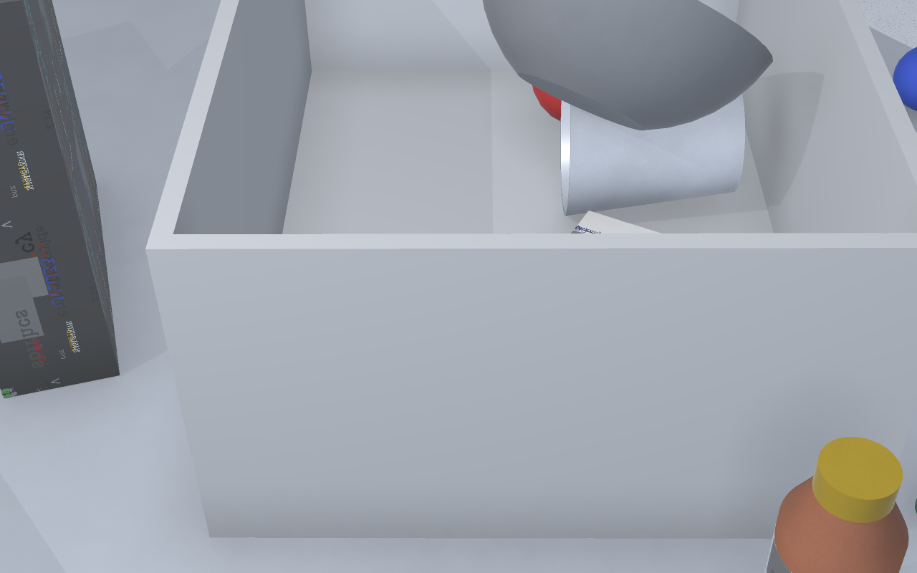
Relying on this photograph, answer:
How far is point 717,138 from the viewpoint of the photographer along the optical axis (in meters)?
0.705

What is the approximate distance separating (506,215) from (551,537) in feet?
0.763

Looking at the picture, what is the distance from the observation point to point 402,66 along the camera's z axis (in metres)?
0.877

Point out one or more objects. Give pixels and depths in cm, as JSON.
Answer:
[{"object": "bowl", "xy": [630, 56], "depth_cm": 58.4}]

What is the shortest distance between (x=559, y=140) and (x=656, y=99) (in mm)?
213

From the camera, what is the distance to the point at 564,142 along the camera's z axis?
0.781m

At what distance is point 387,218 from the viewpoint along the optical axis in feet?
2.487

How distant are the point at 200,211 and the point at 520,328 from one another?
0.141 meters

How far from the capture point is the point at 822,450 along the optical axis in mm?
477

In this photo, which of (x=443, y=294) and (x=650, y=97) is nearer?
(x=443, y=294)

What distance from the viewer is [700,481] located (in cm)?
55.8

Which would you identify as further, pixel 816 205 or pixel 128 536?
pixel 816 205

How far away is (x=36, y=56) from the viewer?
1.776 feet

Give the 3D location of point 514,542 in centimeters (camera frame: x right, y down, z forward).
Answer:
(2.5, 11.5, 58.4)

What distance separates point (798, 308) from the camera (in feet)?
1.612

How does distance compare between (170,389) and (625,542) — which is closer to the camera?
(625,542)

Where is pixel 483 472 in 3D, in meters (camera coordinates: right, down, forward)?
(0.011, 0.080, 0.556)

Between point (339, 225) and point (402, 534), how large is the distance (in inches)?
8.96
